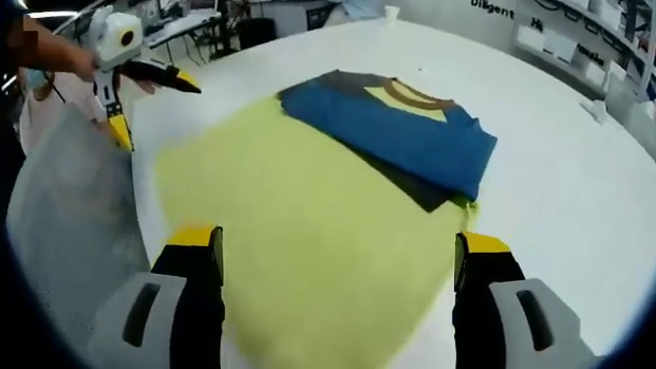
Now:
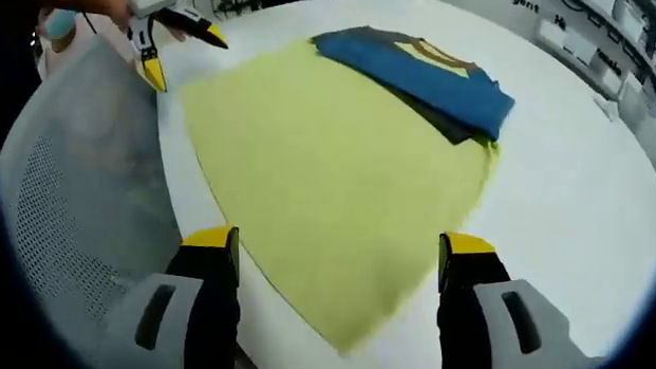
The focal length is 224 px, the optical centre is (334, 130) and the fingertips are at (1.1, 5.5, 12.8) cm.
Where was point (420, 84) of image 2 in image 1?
[391, 142]
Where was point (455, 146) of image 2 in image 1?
[430, 214]
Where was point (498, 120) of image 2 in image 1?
[477, 175]
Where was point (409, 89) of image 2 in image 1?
[378, 151]
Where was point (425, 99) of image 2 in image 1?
[395, 163]
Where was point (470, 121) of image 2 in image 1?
[446, 182]
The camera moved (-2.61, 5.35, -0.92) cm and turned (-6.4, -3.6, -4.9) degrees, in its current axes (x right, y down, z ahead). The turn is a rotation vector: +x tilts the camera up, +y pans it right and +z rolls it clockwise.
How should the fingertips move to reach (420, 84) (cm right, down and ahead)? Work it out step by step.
Match in image 1: (391, 142)
Lens distortion: too large to triangulate
Depth by eye ≈ 28.4 cm
Right of the camera ≈ 11.8 cm
Down from the camera ≈ -6.3 cm
Offset = (right, down, depth) - fingertips = (11.8, -6.3, 28.4) - (1.1, 5.5, 12.8) = (10.7, -11.8, 15.6) cm
Would the fingertips close on that exact spot? no
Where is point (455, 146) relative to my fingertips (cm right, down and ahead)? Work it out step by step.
Match in image 1: (430, 214)
Lens distortion: too large to triangulate
Depth by eye ≈ 21.2 cm
Right of the camera ≈ 12.8 cm
Down from the camera ≈ 1.7 cm
Offset = (right, down, depth) - fingertips = (12.8, 1.7, 21.2) - (1.1, 5.5, 12.8) = (11.7, -3.8, 8.4) cm
Would the fingertips close on that exact spot? no
